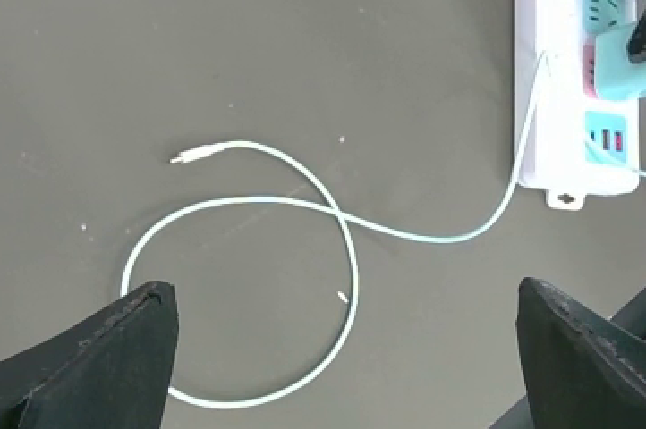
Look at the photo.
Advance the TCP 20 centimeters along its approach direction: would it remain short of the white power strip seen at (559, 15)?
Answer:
yes
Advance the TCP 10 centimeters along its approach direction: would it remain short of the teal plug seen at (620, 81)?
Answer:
yes
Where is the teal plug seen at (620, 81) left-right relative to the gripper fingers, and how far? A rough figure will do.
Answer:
right 16 centimeters
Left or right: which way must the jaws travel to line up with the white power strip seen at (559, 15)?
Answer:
right
